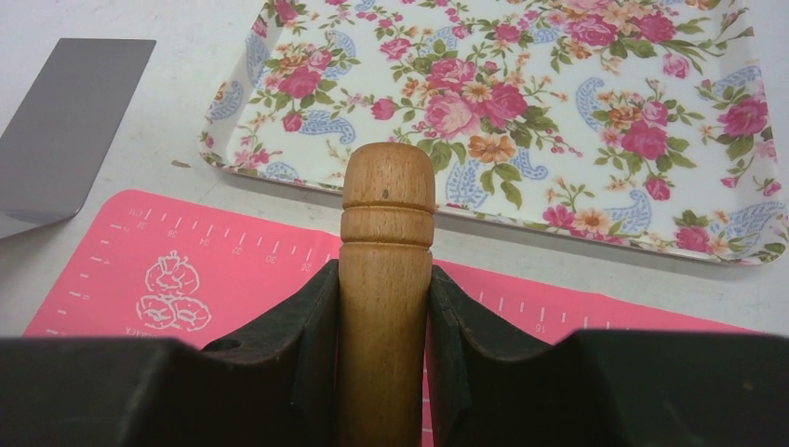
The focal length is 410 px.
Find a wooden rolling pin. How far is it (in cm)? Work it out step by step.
Position in the image: (390, 182)
Endpoints: (340, 293), (426, 297)
Span in the image = sqrt((426 - 340)^2 + (297 - 293)^2) = 86 px
Actual span ≈ 2.5 cm
Depth = focal length * actual span / span in the image = 410 * 2.5 / 86 = 11.9 cm
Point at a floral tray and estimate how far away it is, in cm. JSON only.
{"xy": [579, 106], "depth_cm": 23.2}
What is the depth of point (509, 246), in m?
0.202
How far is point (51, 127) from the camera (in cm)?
24.9
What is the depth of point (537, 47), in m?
0.253
